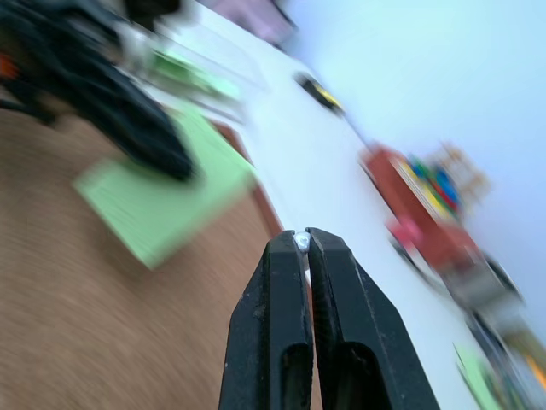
Question: Which is more close to camera, the spot at pixel 397,210 or the spot at pixel 155,336? Answer in JSON.
Answer: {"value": "spot at pixel 155,336"}

Question: Which has more distance from the camera: the spot at pixel 80,395 or the spot at pixel 439,218? Answer in JSON.
Answer: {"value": "spot at pixel 439,218"}

Question: At what distance from the camera does the spot at pixel 426,206 appear in cm? Answer in JSON.
Answer: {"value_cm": 58.3}

Question: please estimate depth for the spot at pixel 339,148
Use cm. Answer in JSON.
Answer: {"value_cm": 66.1}

Question: Estimate how far the spot at pixel 426,206 lies from the spot at pixel 408,208 in the physical scene. Use cm. Answer in JSON.
Answer: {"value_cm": 3.4}

Question: What is the depth value of the spot at pixel 408,208 in cm? Answer in JSON.
Answer: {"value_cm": 60.8}

